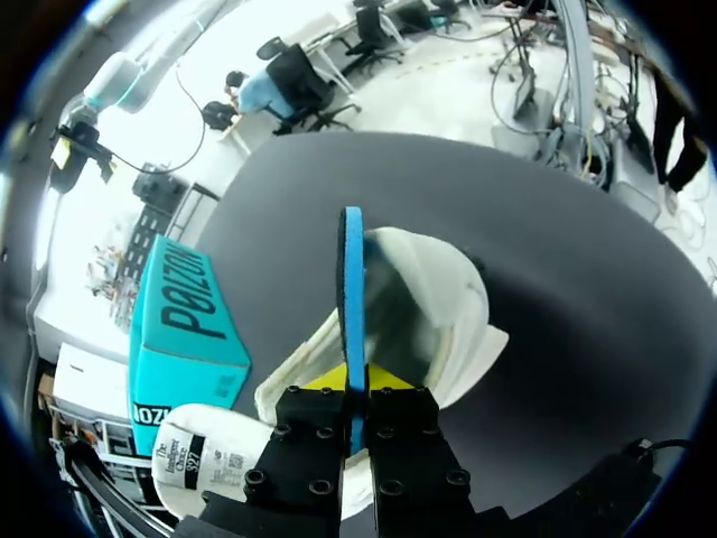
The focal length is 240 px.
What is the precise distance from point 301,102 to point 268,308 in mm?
1879

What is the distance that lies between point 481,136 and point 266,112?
2.463 meters

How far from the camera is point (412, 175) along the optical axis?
24.6 centimetres

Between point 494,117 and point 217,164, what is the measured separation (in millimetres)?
2807

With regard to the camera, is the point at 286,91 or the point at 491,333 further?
the point at 286,91

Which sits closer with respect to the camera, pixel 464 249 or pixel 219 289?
pixel 464 249

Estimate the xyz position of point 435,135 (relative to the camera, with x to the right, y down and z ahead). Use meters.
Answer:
(0.480, -0.907, 1.276)

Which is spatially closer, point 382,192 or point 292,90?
point 382,192

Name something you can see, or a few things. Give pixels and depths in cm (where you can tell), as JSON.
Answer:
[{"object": "shoe", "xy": [448, 315]}, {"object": "insole", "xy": [353, 279], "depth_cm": 9.2}]

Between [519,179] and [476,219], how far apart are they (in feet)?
0.211

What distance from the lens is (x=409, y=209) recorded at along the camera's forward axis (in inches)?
9.16

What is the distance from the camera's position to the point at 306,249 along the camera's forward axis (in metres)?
0.298

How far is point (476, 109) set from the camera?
117.2cm

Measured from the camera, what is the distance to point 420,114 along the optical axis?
142.8cm

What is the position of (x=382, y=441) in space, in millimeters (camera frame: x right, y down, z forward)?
(7, 55, 65)

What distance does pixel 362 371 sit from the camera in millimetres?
98

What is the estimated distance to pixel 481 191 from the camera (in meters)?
0.194

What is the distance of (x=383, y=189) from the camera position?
0.857 feet
